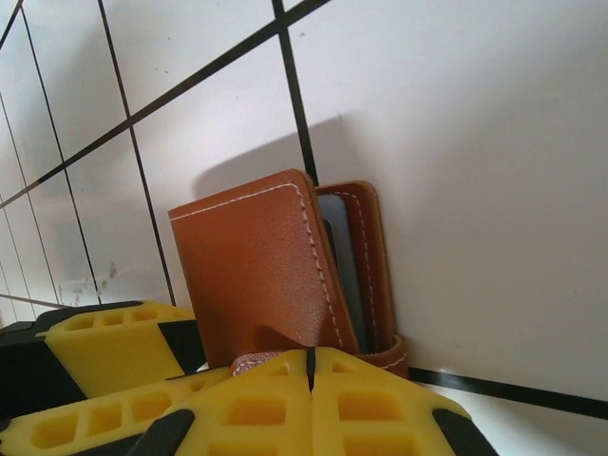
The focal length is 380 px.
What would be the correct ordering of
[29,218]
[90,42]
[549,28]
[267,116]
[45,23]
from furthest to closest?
[29,218] > [45,23] > [90,42] > [267,116] > [549,28]

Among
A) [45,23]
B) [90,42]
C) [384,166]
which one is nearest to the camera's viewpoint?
[384,166]

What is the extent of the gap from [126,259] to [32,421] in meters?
0.114

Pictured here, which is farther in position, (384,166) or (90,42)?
(90,42)

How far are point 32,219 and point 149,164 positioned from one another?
0.710 feet

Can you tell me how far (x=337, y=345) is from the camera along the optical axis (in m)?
0.092

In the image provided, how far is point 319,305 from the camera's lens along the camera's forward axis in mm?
92

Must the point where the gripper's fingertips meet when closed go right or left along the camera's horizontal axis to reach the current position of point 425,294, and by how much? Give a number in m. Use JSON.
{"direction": "right", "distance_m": 0.028}

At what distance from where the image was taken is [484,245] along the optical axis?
8.1 centimetres

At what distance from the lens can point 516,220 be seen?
75mm

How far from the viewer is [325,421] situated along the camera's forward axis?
60 millimetres

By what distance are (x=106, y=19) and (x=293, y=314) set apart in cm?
15.8

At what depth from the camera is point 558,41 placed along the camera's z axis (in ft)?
0.214

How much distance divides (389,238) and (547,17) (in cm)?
5.4

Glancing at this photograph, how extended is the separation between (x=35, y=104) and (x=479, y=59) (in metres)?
0.280

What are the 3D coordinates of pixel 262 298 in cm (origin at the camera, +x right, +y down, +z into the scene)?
(-1.2, 1.9, 10.6)

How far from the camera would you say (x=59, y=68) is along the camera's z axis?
8.28 inches

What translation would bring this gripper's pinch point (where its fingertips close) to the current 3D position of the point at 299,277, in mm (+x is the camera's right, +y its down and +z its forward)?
(-3, -23, 1)

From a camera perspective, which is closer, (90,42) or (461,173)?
(461,173)

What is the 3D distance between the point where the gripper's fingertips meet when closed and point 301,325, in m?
0.011

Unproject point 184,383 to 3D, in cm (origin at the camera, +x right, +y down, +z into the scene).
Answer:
(-3.7, 4.7, 11.7)

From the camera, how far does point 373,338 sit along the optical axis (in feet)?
0.322

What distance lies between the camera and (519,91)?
0.070 metres

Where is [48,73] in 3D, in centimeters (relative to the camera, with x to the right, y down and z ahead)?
(-15.2, -9.4, 22.1)

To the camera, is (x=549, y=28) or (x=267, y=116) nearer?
(x=549, y=28)

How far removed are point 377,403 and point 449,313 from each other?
0.100 ft

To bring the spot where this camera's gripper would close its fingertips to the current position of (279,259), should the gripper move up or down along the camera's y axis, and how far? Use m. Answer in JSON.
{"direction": "up", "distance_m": 0.027}
